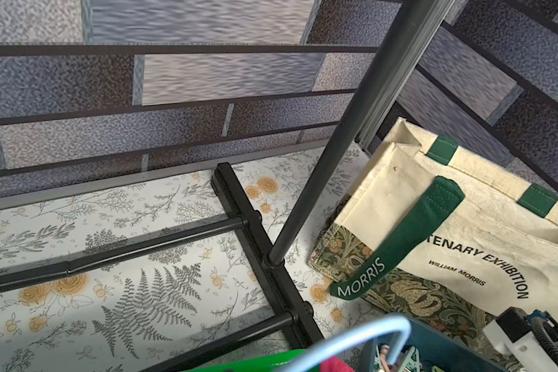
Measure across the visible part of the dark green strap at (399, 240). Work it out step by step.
Physical span ≈ 22.6 cm
Edge pixels: (344, 299), (455, 182)
Span in the image = √((455 - 344)² + (299 - 182)²) = 161 px
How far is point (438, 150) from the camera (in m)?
0.545
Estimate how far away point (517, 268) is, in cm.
45.7
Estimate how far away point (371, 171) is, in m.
0.481
